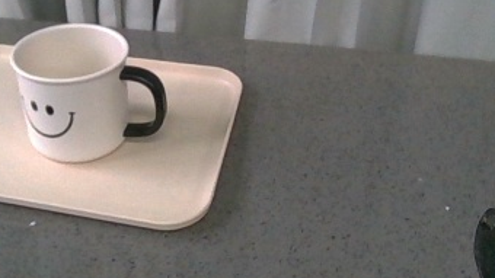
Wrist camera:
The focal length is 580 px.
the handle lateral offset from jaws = left by 1.6 inches
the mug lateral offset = left by 4.4 inches
